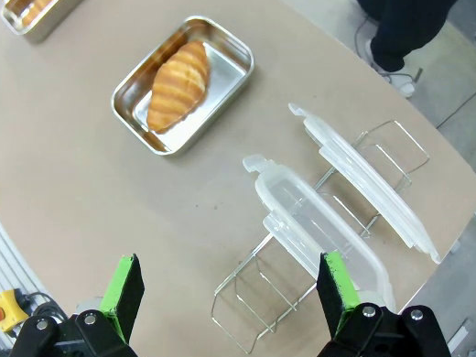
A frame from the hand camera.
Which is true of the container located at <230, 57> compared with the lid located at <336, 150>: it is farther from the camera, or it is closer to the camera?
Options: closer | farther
farther
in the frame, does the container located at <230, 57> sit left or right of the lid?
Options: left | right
left
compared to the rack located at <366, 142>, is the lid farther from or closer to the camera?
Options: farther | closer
closer
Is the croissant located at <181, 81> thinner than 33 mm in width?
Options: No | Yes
No
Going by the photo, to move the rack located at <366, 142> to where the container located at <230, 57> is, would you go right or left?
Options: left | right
left
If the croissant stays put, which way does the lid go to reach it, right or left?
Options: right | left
left
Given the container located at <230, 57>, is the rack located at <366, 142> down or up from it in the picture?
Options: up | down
down
